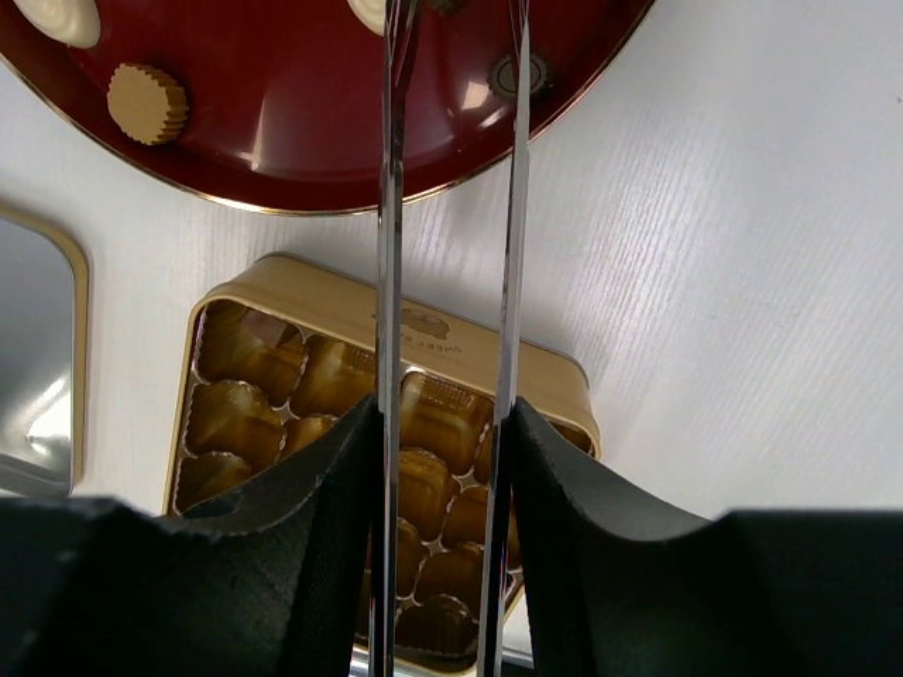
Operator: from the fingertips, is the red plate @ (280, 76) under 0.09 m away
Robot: no
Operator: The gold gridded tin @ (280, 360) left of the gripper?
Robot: yes
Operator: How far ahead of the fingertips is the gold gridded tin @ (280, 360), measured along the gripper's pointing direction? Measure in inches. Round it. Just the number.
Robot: 3
